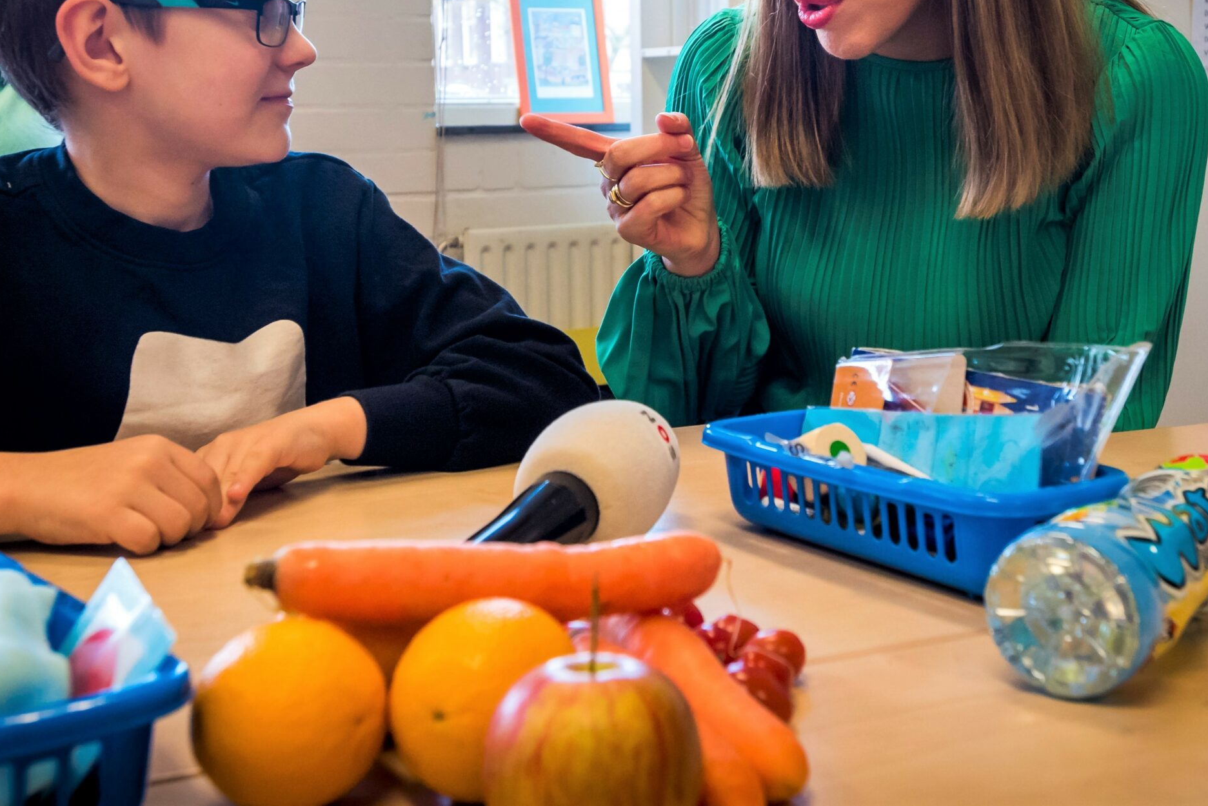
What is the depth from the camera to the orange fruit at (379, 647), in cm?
51.1
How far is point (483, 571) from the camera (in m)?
0.52
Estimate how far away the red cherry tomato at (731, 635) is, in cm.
59.1
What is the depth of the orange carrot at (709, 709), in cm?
49.4
